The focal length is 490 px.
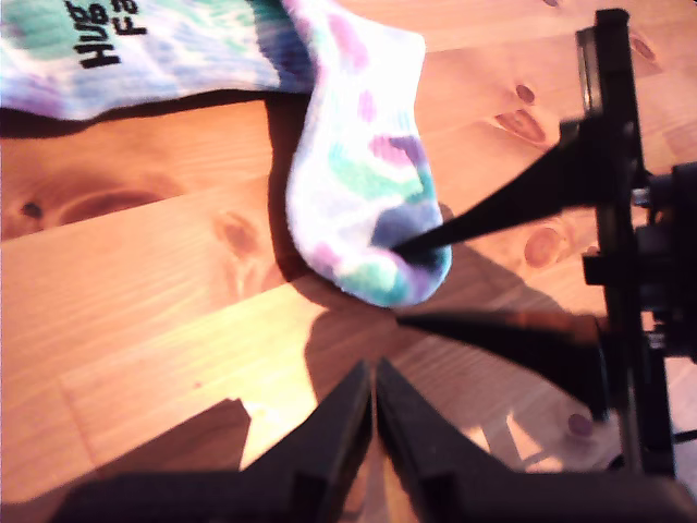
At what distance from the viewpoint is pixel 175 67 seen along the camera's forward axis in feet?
0.602

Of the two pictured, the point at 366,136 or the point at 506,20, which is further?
the point at 506,20

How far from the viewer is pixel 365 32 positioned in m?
0.227

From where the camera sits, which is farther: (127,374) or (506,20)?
(506,20)

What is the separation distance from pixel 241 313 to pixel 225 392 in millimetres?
30

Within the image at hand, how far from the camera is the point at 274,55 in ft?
0.722

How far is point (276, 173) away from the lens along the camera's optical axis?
0.701 ft

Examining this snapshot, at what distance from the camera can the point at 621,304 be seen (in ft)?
0.553

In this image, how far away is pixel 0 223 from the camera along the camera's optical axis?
16.0cm

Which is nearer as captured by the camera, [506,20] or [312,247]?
[312,247]

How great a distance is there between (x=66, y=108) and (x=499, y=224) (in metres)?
0.155

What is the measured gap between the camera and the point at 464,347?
0.232 m

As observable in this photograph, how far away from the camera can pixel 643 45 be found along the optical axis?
41.8 cm

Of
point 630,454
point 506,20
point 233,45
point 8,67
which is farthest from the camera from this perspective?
point 506,20

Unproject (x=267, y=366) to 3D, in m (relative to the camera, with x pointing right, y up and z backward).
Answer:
(-0.035, -0.036, -0.186)

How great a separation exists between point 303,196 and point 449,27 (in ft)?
0.567

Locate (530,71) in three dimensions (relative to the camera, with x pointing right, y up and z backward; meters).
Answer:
(0.113, 0.132, -0.328)

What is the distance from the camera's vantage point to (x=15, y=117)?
17.2 cm

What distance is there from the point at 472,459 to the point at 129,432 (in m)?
0.123

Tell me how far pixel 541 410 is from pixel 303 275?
0.136 metres

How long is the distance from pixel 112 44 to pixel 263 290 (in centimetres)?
10.1

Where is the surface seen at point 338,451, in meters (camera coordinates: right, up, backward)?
(-0.004, -0.031, -0.085)

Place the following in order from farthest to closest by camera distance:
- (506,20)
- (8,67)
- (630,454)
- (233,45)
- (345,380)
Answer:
1. (506,20)
2. (233,45)
3. (630,454)
4. (8,67)
5. (345,380)
